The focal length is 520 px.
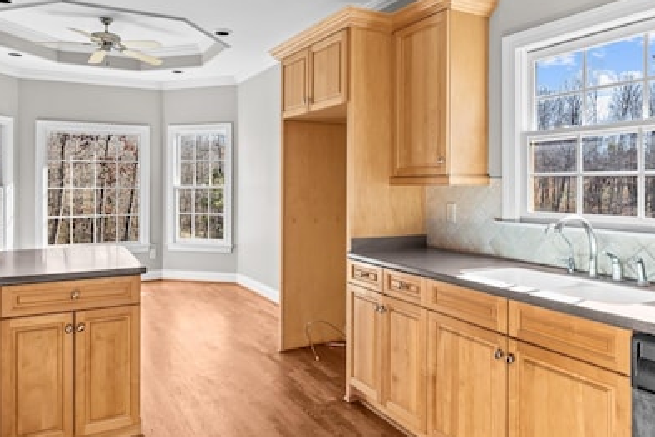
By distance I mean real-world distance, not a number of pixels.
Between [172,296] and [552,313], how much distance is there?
4.96 metres

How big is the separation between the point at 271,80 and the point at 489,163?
11.3 feet

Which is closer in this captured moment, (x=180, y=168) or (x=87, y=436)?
(x=87, y=436)

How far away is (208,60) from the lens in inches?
235

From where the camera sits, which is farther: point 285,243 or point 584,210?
point 285,243

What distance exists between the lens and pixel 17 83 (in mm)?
6087

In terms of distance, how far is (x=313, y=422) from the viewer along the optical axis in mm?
3088

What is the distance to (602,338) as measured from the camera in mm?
1847

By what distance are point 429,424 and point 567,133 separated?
1.65 meters

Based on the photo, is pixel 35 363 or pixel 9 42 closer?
pixel 35 363

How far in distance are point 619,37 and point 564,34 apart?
10.3 inches

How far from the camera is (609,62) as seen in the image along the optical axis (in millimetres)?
2602

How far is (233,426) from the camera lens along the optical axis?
301cm

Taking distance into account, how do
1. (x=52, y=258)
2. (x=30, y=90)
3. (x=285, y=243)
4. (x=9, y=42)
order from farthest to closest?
1. (x=30, y=90)
2. (x=9, y=42)
3. (x=285, y=243)
4. (x=52, y=258)

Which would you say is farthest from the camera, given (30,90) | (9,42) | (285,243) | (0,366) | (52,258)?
(30,90)

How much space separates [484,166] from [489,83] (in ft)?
1.60

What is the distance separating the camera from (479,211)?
3223 mm

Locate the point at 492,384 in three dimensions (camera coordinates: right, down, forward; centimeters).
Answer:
(70, 70, 230)

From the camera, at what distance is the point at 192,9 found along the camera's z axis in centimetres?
421

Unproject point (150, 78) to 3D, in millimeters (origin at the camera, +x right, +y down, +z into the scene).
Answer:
(-2343, -1846, 6713)

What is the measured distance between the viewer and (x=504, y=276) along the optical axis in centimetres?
268

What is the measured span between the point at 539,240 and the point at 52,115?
19.3 feet

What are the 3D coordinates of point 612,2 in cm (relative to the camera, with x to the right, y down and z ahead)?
(132, -101, 246)
